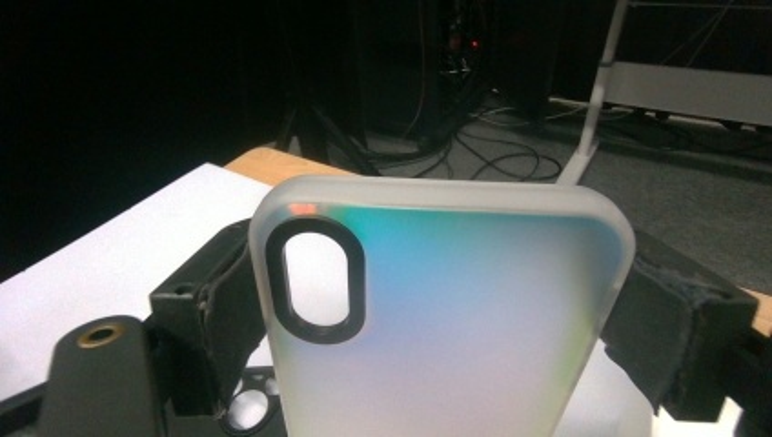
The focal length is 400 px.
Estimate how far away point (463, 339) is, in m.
0.08
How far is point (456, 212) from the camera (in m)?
0.07
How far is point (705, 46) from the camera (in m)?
1.31
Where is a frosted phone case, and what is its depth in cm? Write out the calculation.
Location: (488, 261)
Endpoints: (263, 306), (610, 306)
Span in the image = 610 - 263 = 347 px
Physical span ≈ 6.5 cm
Distance from the camera = focal length * physical span / span in the image = 400 * 6.5 / 347 = 7.5 cm
